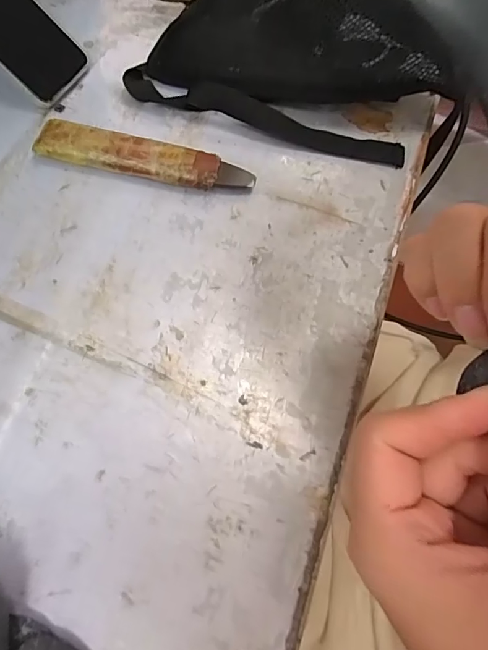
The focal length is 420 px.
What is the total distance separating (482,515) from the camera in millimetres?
194

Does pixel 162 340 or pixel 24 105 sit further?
pixel 24 105

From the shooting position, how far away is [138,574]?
0.251 metres

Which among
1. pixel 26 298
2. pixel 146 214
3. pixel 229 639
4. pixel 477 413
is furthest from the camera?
pixel 146 214

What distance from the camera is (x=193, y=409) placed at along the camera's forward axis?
28.5cm

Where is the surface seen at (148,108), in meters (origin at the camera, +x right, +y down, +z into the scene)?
(-0.091, -0.207, 0.365)

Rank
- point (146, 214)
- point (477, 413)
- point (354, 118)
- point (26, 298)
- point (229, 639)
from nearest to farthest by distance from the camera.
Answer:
point (477, 413), point (229, 639), point (26, 298), point (146, 214), point (354, 118)

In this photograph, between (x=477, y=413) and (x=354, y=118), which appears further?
(x=354, y=118)

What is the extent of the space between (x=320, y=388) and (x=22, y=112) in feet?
1.159

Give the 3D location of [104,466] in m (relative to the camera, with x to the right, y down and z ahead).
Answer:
(-0.091, 0.088, 0.264)

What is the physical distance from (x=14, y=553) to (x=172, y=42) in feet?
1.375

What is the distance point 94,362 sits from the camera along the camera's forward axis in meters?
0.283

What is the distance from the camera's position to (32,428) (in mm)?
262

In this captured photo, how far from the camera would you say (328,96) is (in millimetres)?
365

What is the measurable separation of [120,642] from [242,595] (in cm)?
7.2

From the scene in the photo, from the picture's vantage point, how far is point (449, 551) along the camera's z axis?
0.164 metres

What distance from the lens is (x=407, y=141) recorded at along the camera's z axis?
38.8 cm

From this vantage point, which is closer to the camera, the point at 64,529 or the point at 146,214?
the point at 64,529

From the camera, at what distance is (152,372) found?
0.945 ft

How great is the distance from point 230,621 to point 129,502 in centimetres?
8.4

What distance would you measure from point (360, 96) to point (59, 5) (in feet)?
1.101

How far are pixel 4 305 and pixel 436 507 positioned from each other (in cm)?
28.3

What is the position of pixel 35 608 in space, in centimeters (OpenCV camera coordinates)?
(-11.9, 15.6, 23.4)
